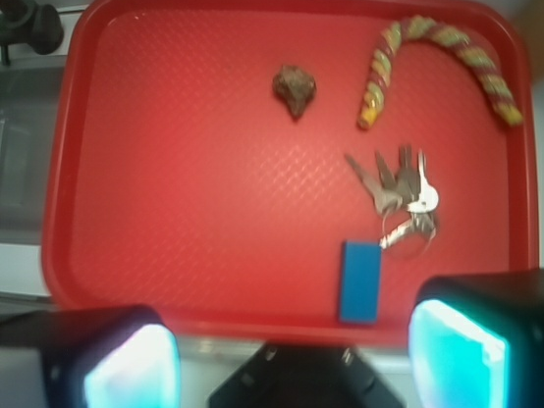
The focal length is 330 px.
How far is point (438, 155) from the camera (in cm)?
27.5
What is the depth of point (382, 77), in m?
0.27
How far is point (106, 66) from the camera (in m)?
0.28
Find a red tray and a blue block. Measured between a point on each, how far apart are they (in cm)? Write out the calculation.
Red tray: at (203, 207), depth ~ 27.1 cm
Blue block: at (360, 256), depth ~ 25.5 cm
Offset across the image ~ 13.4 cm
Depth offset = 27.1 - 25.5 = 1.6 cm
Distance = sqrt(offset across the image**2 + depth offset**2) = sqrt(13.4**2 + 1.6**2) = 13.5 cm
